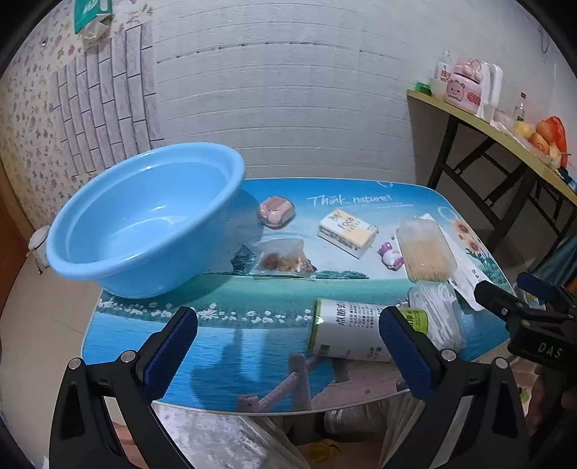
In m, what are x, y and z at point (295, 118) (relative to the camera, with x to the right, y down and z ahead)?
(0.027, -0.436, 0.677)

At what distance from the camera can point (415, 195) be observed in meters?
0.380

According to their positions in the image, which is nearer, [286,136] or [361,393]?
[361,393]

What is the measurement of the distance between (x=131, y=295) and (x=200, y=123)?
0.707 m

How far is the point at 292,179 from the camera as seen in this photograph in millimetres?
393

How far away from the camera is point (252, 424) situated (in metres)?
0.178

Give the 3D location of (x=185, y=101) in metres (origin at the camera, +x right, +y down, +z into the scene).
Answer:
(-0.357, -0.497, 0.596)

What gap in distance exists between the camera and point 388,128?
691 mm

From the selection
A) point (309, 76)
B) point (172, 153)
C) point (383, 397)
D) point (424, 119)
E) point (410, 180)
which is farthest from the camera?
point (410, 180)

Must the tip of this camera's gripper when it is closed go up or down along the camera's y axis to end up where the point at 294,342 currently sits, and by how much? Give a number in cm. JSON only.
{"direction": "down", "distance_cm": 5.1}

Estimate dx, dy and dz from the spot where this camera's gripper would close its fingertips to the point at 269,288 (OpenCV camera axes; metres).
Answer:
(-0.019, 0.010, 0.092)

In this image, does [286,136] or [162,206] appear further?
[286,136]

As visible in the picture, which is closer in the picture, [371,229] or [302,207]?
[371,229]

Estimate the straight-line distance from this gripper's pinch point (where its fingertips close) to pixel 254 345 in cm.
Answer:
7.7

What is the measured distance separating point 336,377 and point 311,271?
114mm

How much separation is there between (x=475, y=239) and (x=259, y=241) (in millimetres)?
376

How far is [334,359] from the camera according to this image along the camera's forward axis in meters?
0.169

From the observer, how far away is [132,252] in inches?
4.83

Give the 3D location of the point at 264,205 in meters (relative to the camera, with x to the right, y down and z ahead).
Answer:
(-0.030, -0.051, 0.284)

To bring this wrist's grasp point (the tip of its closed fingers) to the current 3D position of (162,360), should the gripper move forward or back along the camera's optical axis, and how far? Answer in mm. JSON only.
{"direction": "back", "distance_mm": 64}

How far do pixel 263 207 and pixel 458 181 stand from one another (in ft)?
2.309

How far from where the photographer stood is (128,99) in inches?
21.06

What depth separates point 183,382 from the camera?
0.147 metres

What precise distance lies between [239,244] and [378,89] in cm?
72.8

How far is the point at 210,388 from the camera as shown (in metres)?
0.146

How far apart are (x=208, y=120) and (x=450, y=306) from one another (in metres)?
0.829

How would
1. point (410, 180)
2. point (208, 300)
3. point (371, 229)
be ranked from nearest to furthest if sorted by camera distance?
point (208, 300)
point (371, 229)
point (410, 180)
